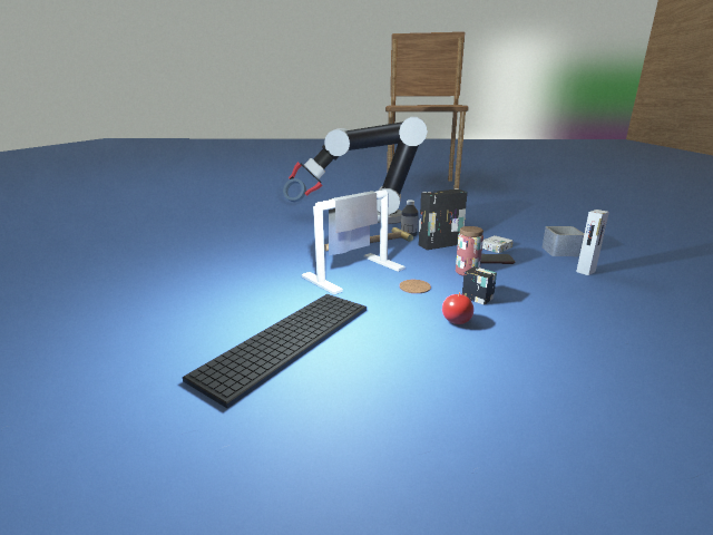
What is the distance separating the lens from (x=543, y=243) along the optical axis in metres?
1.46

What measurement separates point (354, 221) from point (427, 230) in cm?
35.3

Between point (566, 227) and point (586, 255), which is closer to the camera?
point (586, 255)

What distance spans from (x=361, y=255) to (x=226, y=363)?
69.6 centimetres

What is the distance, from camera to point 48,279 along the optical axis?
1.24m

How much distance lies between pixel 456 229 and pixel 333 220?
1.693 ft

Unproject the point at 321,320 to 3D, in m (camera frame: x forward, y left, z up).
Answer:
(0.966, 0.083, -0.124)

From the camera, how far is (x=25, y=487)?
56.9cm

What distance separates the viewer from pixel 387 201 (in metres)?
1.25

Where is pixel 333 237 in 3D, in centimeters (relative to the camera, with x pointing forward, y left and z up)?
(119.2, 6.6, 8.6)

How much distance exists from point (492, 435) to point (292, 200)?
137.8 centimetres

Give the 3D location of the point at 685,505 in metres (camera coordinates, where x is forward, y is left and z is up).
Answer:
(0.537, -0.430, -0.311)

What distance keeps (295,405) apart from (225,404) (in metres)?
0.12

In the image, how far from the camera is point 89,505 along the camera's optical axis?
54.3 centimetres

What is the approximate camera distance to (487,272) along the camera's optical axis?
1.07 metres

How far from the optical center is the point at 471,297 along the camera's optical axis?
1.08 metres

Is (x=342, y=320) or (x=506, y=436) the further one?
(x=342, y=320)

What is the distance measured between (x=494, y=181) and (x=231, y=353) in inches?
89.30

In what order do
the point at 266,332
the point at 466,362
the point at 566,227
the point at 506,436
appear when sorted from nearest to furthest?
the point at 506,436
the point at 466,362
the point at 266,332
the point at 566,227

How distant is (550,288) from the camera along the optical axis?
1153mm

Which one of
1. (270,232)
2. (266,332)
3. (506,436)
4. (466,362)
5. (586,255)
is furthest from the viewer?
(270,232)

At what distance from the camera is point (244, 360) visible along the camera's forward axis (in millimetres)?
814

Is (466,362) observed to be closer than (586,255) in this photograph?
Yes
